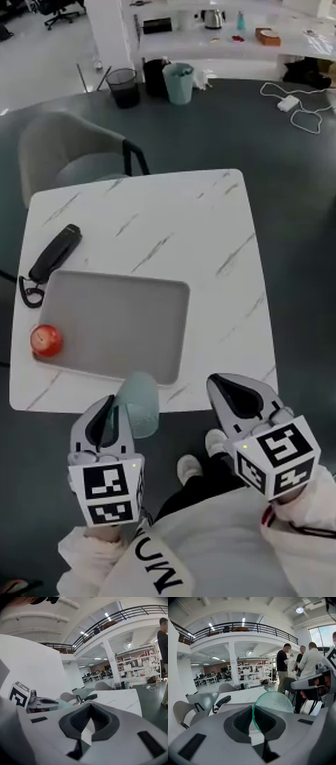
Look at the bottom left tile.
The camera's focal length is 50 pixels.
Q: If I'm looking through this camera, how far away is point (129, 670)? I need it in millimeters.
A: Approx. 1537 mm
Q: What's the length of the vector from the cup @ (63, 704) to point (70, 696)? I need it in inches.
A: Approx. 51.3 in
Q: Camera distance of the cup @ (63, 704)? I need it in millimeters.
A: Approx. 184 mm
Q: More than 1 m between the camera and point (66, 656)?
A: Yes
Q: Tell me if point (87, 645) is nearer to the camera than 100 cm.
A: No
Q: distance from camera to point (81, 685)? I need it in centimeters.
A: Approx. 520.3 cm
